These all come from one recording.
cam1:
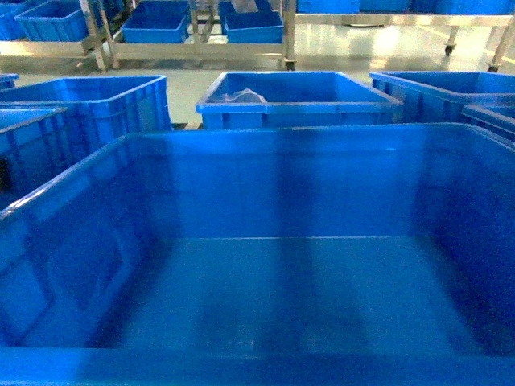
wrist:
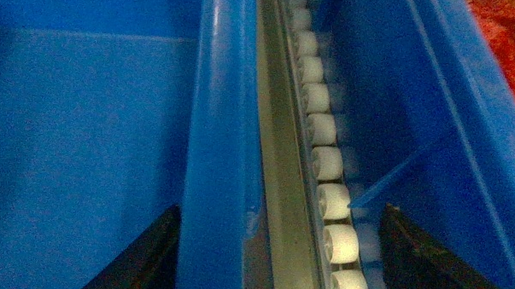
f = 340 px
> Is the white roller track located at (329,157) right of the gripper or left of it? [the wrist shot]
right
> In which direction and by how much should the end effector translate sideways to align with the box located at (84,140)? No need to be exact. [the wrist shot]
141 millimetres left
